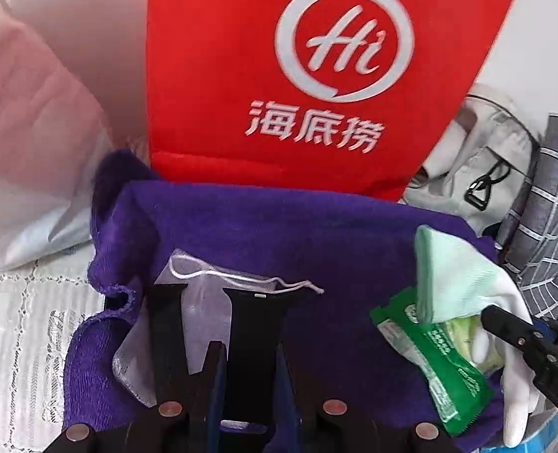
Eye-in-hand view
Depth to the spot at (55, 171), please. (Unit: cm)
14.4 centimetres
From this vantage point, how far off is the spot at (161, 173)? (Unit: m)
0.216 metres
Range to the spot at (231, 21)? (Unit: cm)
13.7 centimetres
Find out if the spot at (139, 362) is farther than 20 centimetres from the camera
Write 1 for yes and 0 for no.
0
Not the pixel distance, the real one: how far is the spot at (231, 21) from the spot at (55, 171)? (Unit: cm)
13.1 centimetres
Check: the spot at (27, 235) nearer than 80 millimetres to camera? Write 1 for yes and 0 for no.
0
